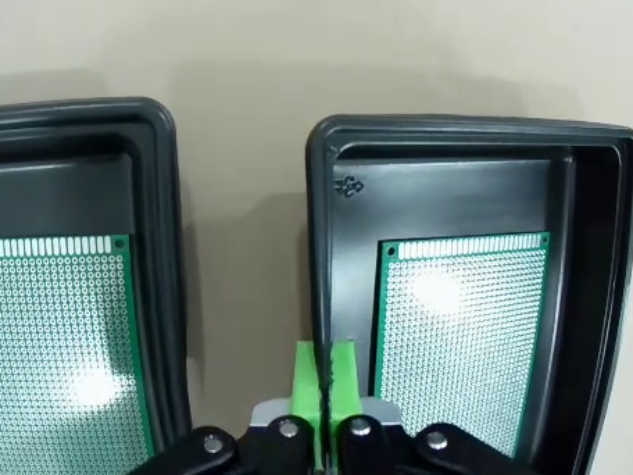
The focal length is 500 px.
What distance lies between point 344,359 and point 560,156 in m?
0.11

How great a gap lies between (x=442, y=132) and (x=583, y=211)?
0.08 metres

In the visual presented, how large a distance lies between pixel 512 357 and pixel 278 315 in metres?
0.09

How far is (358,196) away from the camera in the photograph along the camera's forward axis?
6.11 inches

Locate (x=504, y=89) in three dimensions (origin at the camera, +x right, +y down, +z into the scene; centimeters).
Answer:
(8.0, -6.3, 19.7)

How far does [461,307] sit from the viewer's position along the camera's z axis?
17.1cm

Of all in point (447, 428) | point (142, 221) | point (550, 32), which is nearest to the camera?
point (447, 428)

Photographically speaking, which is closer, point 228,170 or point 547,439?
point 228,170

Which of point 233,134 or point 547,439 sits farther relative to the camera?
point 547,439

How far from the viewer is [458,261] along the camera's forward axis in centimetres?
16.8

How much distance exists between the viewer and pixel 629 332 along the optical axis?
0.795 ft

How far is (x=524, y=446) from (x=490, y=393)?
0.126ft

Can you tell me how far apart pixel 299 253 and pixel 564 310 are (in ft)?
0.35

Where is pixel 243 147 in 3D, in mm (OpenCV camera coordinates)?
(-25, -30, 168)

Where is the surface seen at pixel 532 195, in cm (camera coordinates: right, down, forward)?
(7.8, -1.5, 17.0)

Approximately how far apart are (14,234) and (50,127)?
45 millimetres

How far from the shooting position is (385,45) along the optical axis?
0.18 m

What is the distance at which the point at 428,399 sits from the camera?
0.576 ft

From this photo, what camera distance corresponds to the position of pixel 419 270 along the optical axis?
6.49 inches

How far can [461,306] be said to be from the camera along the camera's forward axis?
0.561 feet

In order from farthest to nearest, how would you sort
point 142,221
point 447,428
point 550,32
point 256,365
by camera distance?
point 550,32
point 256,365
point 142,221
point 447,428

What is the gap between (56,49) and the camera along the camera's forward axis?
0.472 ft

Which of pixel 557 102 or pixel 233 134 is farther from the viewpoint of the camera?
pixel 557 102
